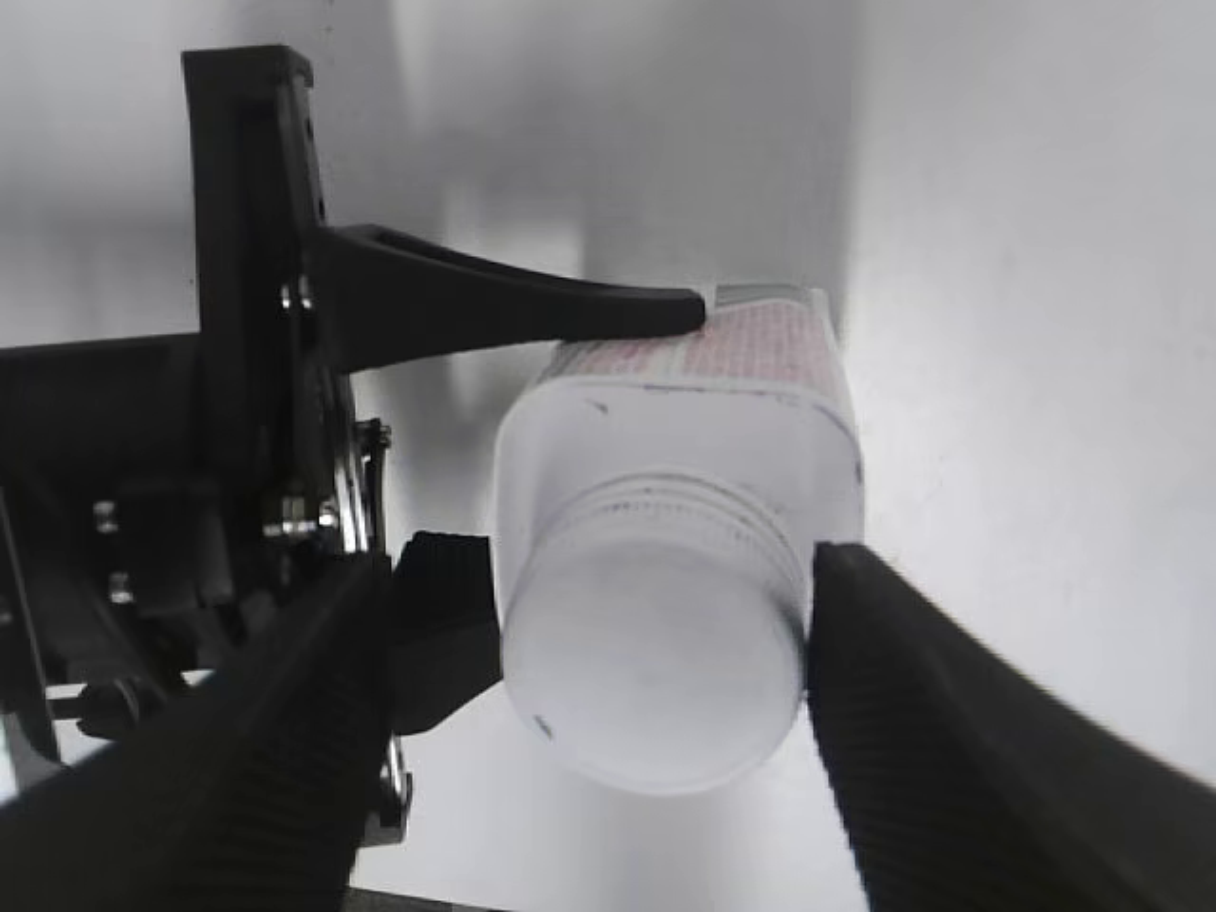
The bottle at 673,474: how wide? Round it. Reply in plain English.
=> The bottle at 673,474 measures 6 centimetres across.
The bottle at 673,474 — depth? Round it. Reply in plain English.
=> The distance from the camera to the bottle at 673,474 is 13 centimetres.
